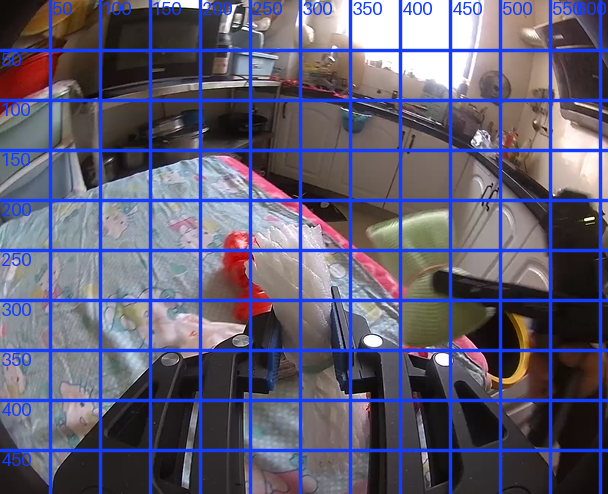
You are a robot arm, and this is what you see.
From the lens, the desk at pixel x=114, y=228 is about 31.8 cm away.
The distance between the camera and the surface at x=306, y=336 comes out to 8.8 cm.
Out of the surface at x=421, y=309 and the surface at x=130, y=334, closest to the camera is the surface at x=421, y=309.
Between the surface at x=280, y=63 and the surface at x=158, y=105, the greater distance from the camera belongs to the surface at x=280, y=63.
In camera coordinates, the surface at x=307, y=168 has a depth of 154.8 cm.
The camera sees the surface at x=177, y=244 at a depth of 32.8 cm.
